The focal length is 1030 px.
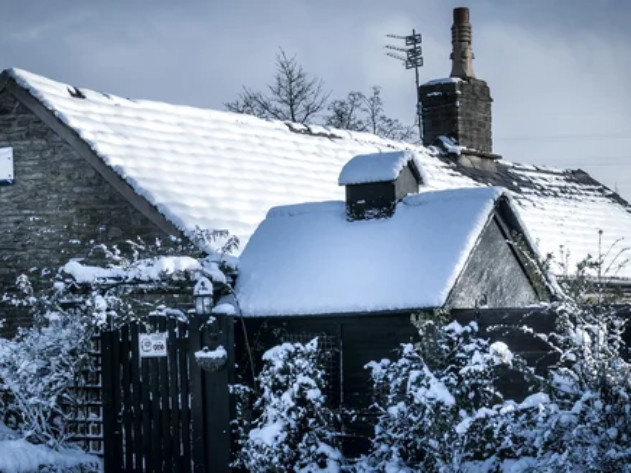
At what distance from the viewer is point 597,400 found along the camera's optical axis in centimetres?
813

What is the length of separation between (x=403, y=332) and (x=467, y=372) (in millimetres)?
1698

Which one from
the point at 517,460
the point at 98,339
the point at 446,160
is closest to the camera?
the point at 517,460

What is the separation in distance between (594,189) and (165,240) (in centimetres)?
1701

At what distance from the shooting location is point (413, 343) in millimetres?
11061

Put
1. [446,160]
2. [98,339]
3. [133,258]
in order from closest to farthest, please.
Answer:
[98,339] → [133,258] → [446,160]

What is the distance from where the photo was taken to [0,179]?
16419mm

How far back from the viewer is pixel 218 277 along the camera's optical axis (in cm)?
1203

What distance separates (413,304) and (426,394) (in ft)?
4.96

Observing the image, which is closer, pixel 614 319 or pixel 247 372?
pixel 614 319

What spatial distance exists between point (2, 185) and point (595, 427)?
11.3 meters

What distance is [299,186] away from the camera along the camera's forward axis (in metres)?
17.8

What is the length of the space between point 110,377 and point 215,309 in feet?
5.10

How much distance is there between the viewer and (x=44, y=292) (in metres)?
15.4

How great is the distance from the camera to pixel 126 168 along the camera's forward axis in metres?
15.1

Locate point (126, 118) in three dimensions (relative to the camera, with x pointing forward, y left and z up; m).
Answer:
(17.04, 3.13, 1.95)

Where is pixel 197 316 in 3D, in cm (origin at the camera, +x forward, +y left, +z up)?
(1082, 125, -84)

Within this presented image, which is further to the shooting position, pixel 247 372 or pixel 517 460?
pixel 247 372

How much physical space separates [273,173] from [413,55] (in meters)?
17.3

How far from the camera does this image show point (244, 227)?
1520 centimetres

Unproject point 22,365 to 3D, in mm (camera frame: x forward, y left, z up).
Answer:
(11964, 3426, -1510)

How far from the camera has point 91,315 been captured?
39.5 feet

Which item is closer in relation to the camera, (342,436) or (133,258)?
(342,436)
